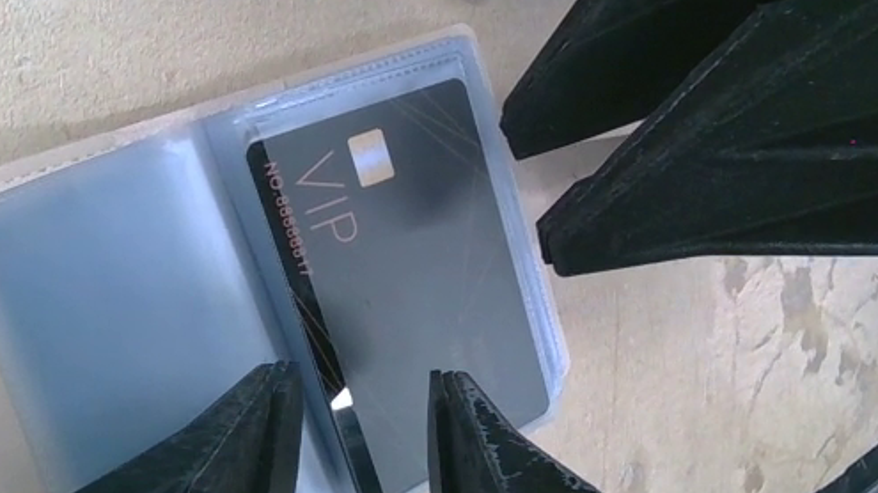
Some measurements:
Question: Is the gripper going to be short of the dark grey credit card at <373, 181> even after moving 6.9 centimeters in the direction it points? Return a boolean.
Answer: false

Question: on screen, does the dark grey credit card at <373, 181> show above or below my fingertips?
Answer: above

